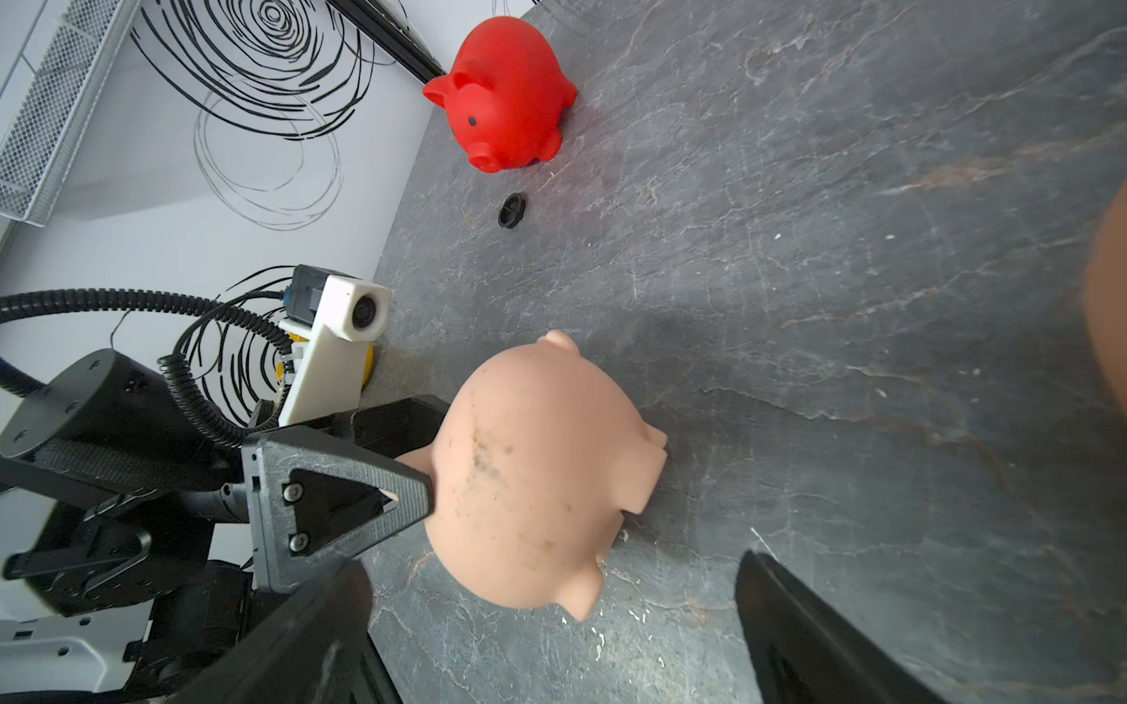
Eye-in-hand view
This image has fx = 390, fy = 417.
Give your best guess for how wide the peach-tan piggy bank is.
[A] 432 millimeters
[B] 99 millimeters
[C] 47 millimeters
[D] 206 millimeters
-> B
